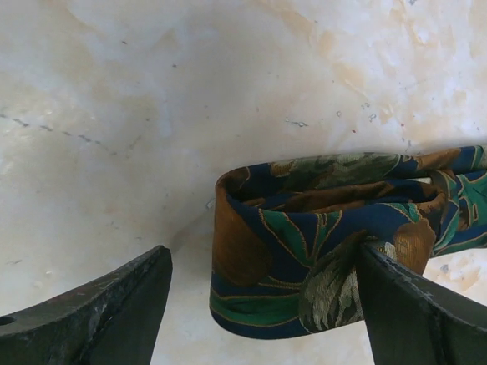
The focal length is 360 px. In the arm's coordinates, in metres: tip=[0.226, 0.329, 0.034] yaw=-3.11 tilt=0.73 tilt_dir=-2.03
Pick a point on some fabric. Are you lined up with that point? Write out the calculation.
Fabric: at (372, 192)
Where the gripper would land if lowered vertically: (262, 252)
Gap right in the image ≈ 0.056 m
Gap up in the image ≈ 0.020 m
Image right, in the arm's axes = (cos(yaw), sin(yaw)) = (cos(-3.11), sin(-3.11)) = (-1.000, -0.032)
Image up, in the arm's axes = (-sin(yaw), cos(yaw)) = (0.032, -1.000)
Move = gap right × image right + gap up × image up = 0.056 × (-1.000, -0.032) + 0.020 × (0.032, -1.000) = (-0.055, -0.022) m
Goal = tip + move = (0.226, 0.329) + (-0.055, -0.022) = (0.171, 0.307) m
Length of the move = √((-0.055)² + (-0.022)²) = 0.059 m
Lined up (within 0.02 m)? 0.059 ≥ 0.02, so no
